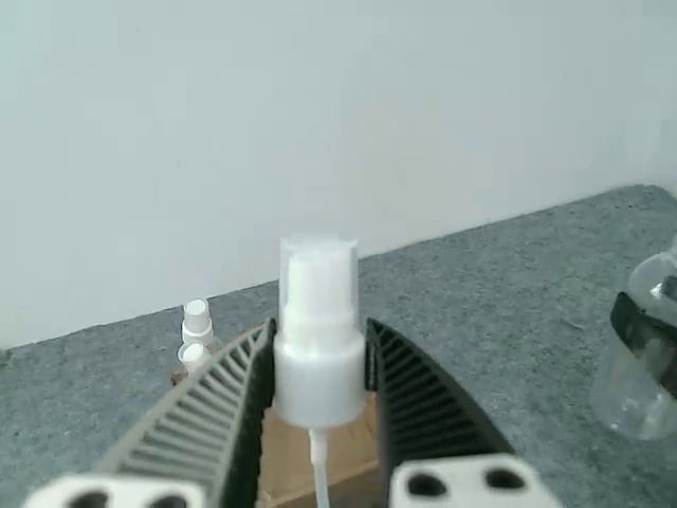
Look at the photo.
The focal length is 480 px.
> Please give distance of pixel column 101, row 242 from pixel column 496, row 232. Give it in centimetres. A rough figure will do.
I'd say 53 cm.
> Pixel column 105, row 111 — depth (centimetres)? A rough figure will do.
It's about 49 cm away.
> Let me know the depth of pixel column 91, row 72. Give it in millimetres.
466 mm.
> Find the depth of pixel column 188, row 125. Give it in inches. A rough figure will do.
The camera is 21 in from pixel column 188, row 125.
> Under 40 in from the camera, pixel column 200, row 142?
Yes
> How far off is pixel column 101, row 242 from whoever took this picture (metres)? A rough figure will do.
Around 0.57 m.
